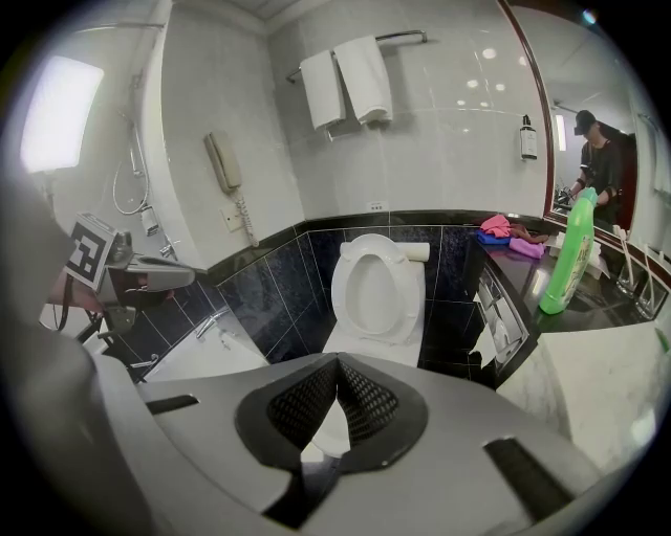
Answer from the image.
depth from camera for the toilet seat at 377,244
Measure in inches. 20.9 in
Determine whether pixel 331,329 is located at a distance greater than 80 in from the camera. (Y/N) N
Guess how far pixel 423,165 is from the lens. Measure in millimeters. 499 mm
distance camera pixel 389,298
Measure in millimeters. 580 mm
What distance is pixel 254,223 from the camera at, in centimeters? 57.3 cm
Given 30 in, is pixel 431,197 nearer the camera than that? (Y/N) Y
